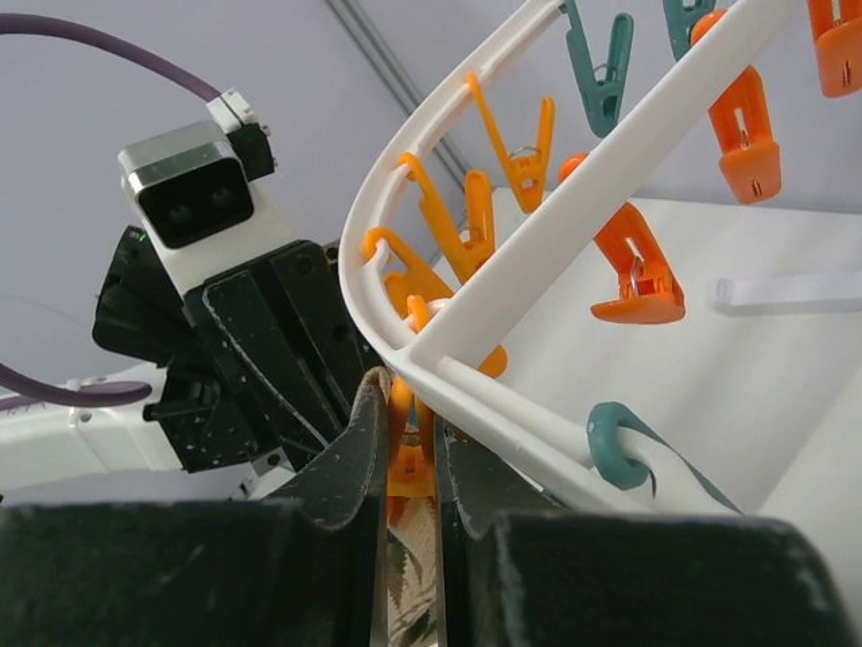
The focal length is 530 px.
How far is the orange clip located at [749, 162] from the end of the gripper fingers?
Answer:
135 mm
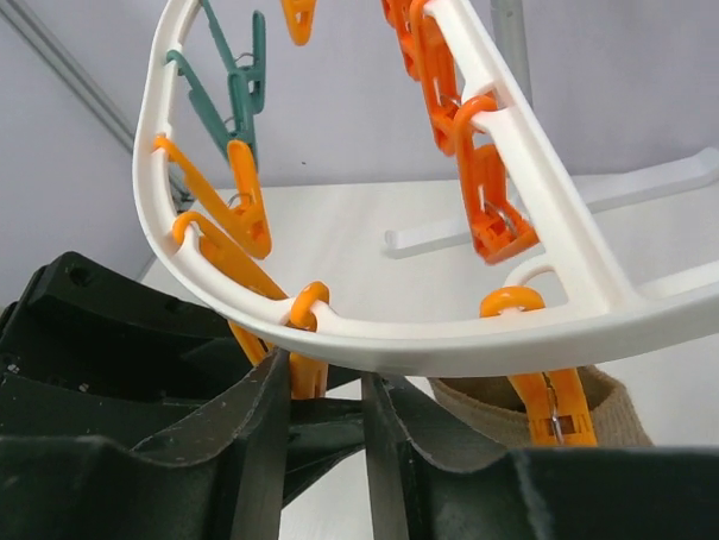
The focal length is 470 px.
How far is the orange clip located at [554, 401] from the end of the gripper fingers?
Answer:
67 mm
